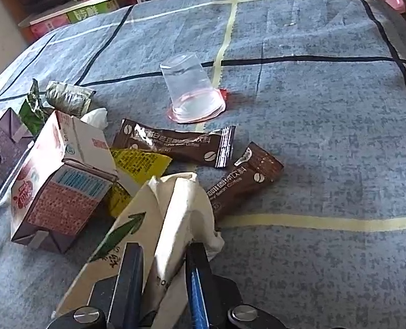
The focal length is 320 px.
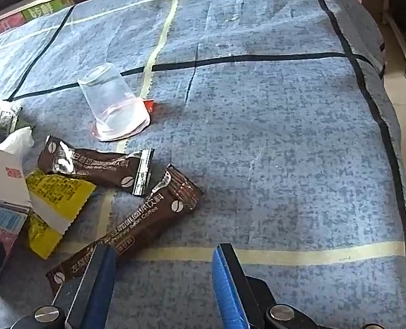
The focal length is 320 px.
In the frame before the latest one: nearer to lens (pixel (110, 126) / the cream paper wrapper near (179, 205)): cream paper wrapper near (179, 205)
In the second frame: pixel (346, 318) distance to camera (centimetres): 11.2
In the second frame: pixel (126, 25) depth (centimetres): 32.7
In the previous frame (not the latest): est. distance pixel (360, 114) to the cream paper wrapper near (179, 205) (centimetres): 14.1
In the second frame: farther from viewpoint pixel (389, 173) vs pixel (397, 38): pixel (397, 38)
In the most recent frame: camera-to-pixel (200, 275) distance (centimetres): 13.9
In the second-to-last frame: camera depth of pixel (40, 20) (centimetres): 116.8
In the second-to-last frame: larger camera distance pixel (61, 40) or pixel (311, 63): pixel (61, 40)
